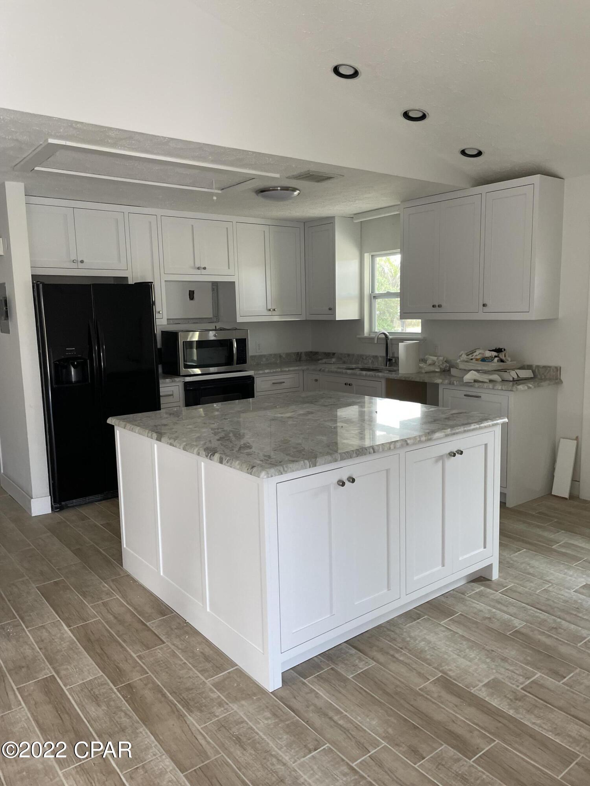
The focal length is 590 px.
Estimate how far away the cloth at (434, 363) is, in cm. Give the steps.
Edge pixels: (419, 365), (449, 364)
Real size ≈ 27.5 cm
Size in pixels = √((449 - 419)² + (365 - 364)²) = 30 px
Distance from the camera = focal length × real size / size in pixels = 590 × 27.5 / 30 = 540.8 cm
